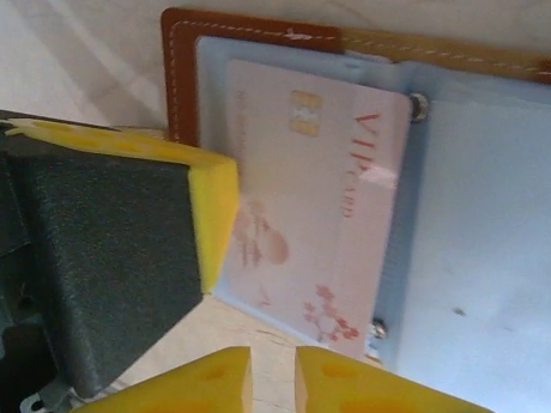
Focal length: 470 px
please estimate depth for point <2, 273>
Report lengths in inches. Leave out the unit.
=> 3.6
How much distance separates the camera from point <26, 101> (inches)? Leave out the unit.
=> 7.8
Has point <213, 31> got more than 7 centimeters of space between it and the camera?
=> Yes.
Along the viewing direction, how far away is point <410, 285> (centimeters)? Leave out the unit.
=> 12.7
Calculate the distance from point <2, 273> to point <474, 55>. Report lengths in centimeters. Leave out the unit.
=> 10.8
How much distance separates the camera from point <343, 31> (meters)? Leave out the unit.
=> 0.115
